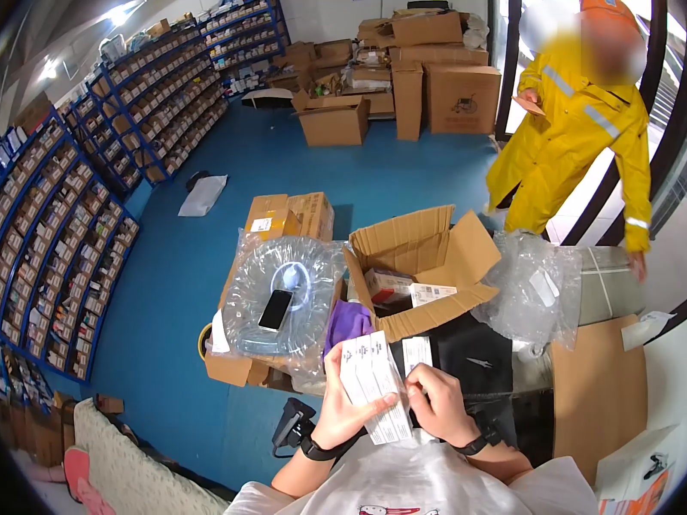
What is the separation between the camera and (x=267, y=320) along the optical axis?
756 mm

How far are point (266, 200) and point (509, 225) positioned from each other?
1424 millimetres

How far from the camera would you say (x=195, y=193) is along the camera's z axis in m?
2.196

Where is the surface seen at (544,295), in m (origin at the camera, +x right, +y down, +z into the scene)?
(0.502, 0.105, 0.519)

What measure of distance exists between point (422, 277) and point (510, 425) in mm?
587

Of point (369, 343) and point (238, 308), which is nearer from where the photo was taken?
point (369, 343)

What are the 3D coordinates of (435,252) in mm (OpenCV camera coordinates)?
(270, -14, 744)

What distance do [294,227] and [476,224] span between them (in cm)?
93.4

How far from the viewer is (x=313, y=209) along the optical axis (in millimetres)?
1431

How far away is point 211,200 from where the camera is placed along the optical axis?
89.72 inches

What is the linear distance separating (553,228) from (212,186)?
9.880 feet

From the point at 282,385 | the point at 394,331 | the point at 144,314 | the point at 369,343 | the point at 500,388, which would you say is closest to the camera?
the point at 369,343

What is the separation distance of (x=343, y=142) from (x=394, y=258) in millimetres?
2060

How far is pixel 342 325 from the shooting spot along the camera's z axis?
766 mm

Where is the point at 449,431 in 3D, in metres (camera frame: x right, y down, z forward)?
(0.128, 0.220, 0.257)

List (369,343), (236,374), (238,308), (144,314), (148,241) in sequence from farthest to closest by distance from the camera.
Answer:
(148,241), (144,314), (236,374), (238,308), (369,343)

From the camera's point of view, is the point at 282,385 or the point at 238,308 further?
the point at 282,385

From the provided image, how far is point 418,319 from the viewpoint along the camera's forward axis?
0.521 metres

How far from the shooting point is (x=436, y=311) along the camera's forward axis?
52.4 cm

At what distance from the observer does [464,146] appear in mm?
2193

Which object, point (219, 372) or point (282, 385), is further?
point (282, 385)

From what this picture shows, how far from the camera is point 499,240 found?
2.234ft

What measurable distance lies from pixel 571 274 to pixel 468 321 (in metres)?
0.426
